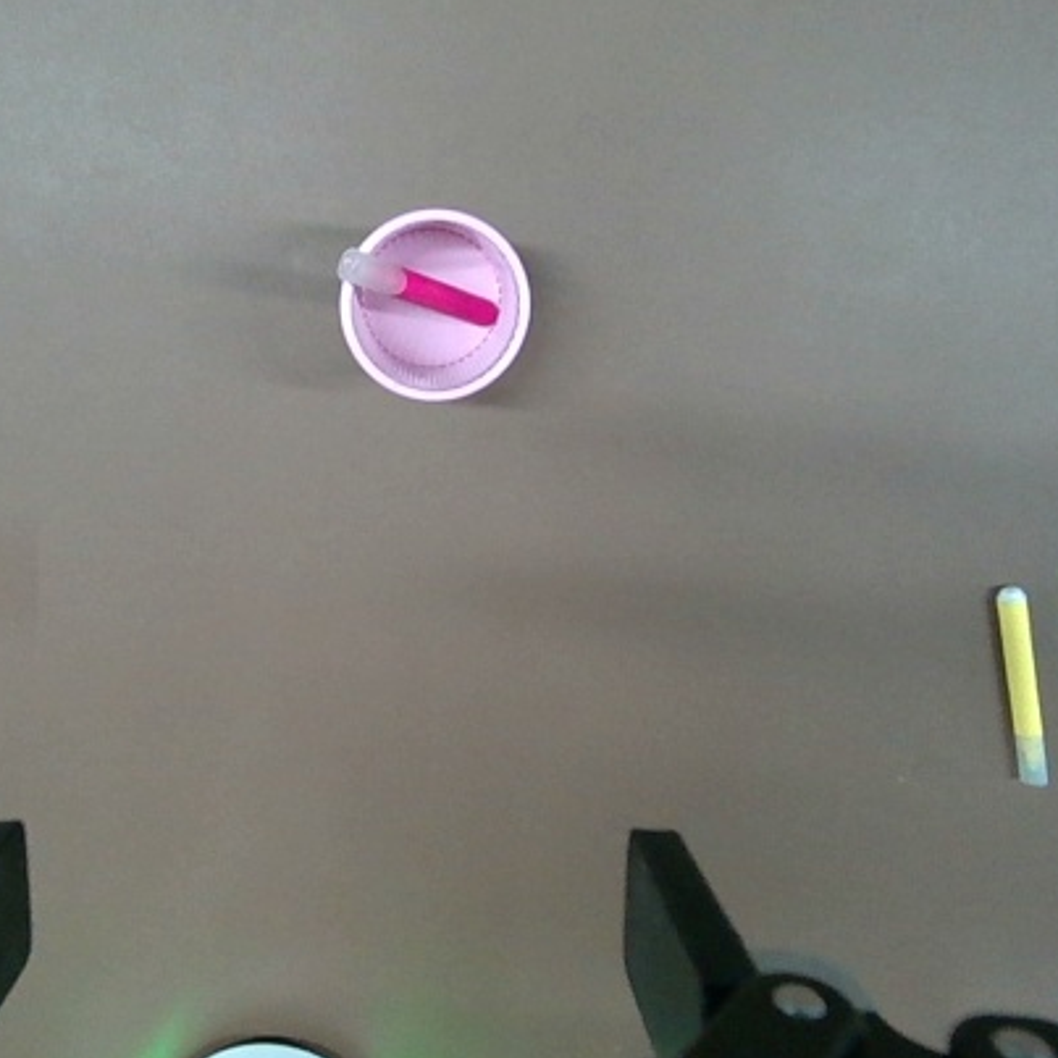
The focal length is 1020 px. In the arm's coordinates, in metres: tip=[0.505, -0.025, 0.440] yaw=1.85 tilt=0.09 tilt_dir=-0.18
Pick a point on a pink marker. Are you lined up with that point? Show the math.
Pink marker: pixel (363, 271)
Spot straight below the gripper: (402, 484)
Offset right in the picture ≈ -0.012 m
Offset up in the picture ≈ 0.117 m
Picture right, in the arm's axes = (cos(yaw), sin(yaw)) = (cos(1.85), sin(1.85)) = (-0.276, 0.961)
Picture up, in the arm's axes = (-sin(yaw), cos(yaw)) = (-0.961, -0.276)
Move = offset right * picture right + offset up * picture up = -0.012 * (-0.276, 0.961) + 0.117 * (-0.961, -0.276) = (-0.109, -0.044) m
Target = tip + move = (0.505, -0.025) + (-0.109, -0.044) = (0.396, -0.069) m
Length of the move = sqrt((-0.109)^2 + (-0.044)^2) = 0.118 m
Lined up (within 0.02 m)? 0.118 >= 0.02, so no
